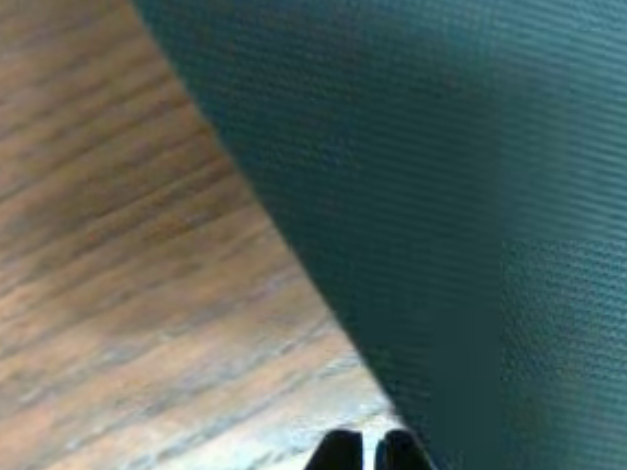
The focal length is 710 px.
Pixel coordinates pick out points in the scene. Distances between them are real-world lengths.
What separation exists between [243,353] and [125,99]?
5.8cm

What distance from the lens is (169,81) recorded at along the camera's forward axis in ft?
0.490

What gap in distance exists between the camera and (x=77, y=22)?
148 mm

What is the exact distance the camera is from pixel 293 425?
154 millimetres

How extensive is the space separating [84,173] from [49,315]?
3.0cm

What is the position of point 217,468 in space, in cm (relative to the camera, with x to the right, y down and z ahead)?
(-2.0, 5.0, 15.4)

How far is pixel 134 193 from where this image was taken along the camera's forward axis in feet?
0.493

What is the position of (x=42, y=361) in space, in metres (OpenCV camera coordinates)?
(-0.056, 0.026, 0.151)

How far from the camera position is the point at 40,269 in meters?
0.150

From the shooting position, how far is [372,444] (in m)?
0.153

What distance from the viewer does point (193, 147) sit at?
0.150 m

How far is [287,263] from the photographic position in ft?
0.498

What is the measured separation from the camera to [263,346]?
0.153 meters

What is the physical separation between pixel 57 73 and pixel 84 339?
0.055m

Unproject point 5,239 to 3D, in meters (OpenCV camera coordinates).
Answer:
(-0.063, 0.001, 0.150)
